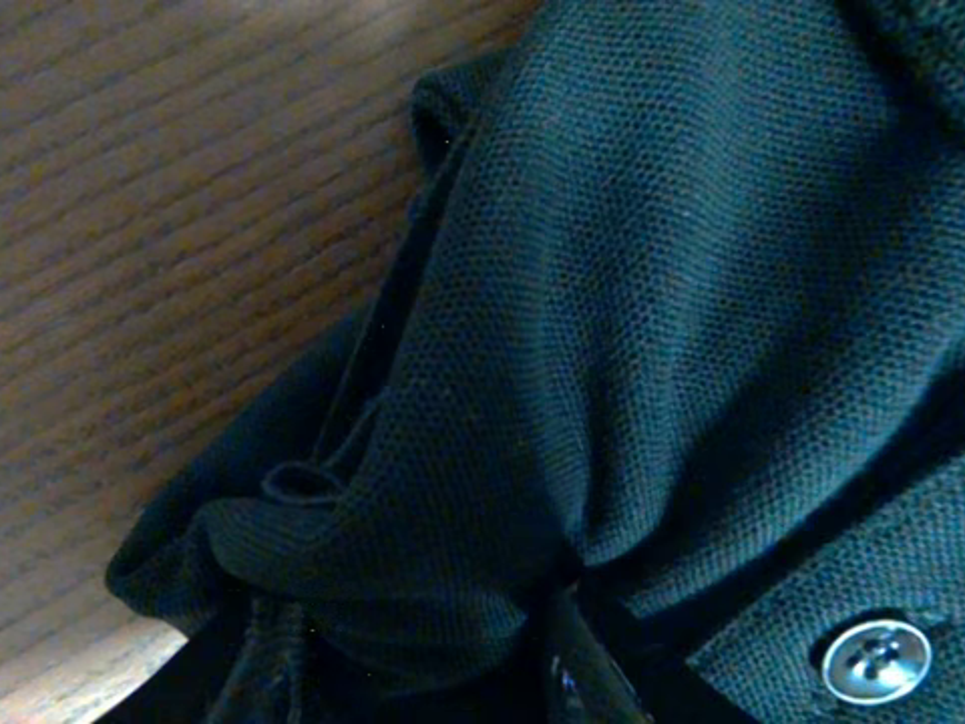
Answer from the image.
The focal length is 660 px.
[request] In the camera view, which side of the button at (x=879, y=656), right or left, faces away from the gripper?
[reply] right
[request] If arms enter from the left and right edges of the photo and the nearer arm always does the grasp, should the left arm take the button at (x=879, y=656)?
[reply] no
